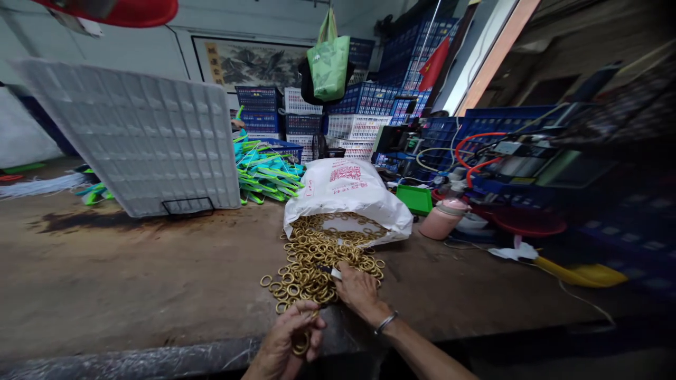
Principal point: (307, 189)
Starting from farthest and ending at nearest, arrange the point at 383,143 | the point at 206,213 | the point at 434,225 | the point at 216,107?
the point at 383,143 > the point at 206,213 > the point at 434,225 > the point at 216,107

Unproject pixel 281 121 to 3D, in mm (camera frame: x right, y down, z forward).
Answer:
(-474, -1613, 2948)

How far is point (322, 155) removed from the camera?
1427mm

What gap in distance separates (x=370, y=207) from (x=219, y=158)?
537 millimetres

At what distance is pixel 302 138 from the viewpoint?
9.334 feet

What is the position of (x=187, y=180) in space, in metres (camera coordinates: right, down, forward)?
(-0.421, -0.043, 0.574)

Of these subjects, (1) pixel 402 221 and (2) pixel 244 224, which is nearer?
(1) pixel 402 221

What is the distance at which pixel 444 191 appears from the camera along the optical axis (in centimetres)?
63.4

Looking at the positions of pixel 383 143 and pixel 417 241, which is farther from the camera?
pixel 383 143

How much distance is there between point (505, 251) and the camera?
50.5 centimetres

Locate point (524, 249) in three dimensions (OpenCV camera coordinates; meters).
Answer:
(0.656, 0.243, 0.496)

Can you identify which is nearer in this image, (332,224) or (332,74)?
(332,224)

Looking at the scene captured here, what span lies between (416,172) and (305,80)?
3.297 feet

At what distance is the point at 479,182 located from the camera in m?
0.535

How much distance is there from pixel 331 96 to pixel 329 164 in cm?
41.8

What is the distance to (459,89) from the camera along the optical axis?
1.988 meters

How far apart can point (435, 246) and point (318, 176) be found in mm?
570

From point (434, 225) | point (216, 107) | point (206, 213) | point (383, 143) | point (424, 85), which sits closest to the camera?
point (216, 107)

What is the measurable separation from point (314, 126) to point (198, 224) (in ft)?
8.594

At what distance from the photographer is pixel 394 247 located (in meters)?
0.528

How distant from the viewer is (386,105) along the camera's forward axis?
211.5cm

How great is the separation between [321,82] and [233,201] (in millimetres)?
801

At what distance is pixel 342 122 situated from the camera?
2364 millimetres
